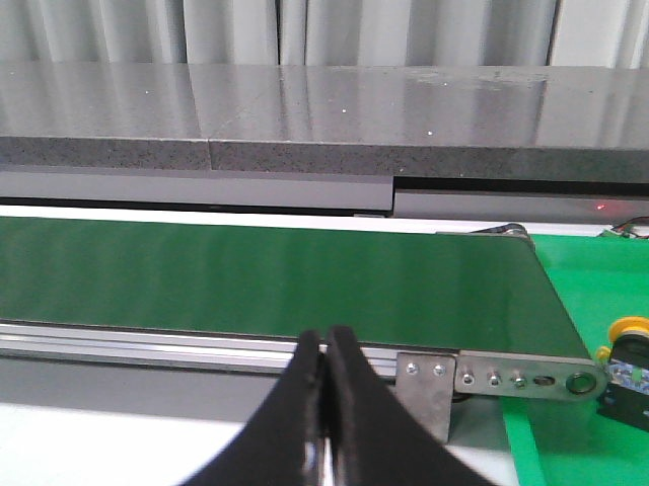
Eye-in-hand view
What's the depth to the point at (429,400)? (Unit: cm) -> Depth: 30.1cm.
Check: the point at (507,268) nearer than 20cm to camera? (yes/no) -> no
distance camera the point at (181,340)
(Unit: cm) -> Roughly 30.7cm.
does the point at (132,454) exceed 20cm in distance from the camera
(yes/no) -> yes
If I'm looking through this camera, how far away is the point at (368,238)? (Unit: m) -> Roughly 0.413m from the viewpoint.
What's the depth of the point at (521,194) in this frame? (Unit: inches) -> 23.4in or so.
